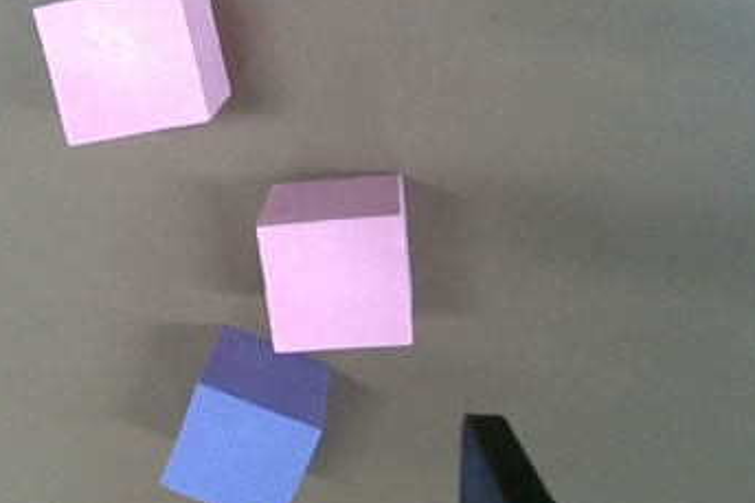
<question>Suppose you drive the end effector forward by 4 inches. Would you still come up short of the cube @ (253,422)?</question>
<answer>yes</answer>
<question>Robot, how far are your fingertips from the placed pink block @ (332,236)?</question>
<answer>201 millimetres</answer>
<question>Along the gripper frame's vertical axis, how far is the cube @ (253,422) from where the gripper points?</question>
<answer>85 millimetres down</answer>
